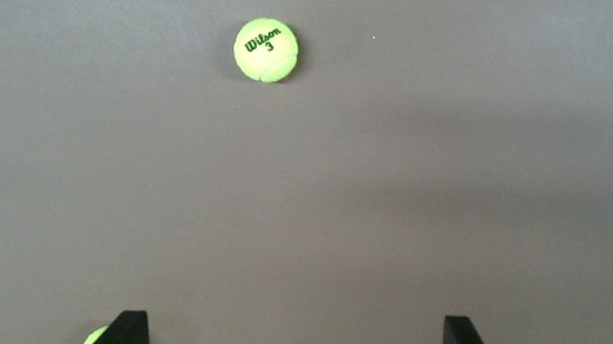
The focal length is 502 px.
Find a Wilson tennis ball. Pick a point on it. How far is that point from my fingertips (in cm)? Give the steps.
Where the fingertips would meet: at (296, 343), depth ≈ 16.4 cm
Wilson tennis ball: at (265, 50), depth ≈ 52.0 cm
Ahead = object depth - fingertip depth = 52.0 - 16.4 = 35.6 cm
Right of the fingertips ≈ -5.5 cm
Down from the fingertips ≈ -17.1 cm
Total distance = √(ahead² + right² + down²) = √(35.6² + (-5.5)² + (-17.1)²) = 39.9 cm
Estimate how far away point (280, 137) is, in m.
0.602
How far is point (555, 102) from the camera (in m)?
0.602
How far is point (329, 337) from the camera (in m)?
0.654
